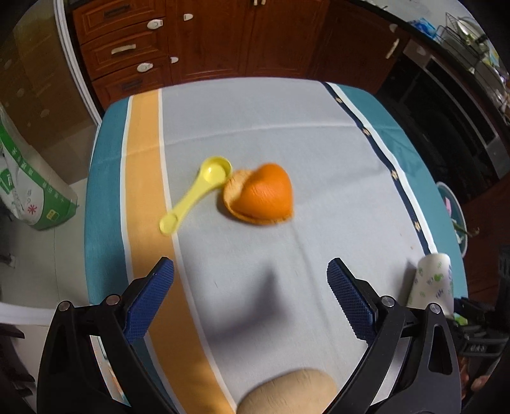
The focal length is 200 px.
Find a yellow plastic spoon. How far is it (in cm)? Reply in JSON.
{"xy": [215, 171], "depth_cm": 19.1}
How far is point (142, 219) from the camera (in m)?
0.172
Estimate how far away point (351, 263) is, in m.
0.181
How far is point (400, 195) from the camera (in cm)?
23.4
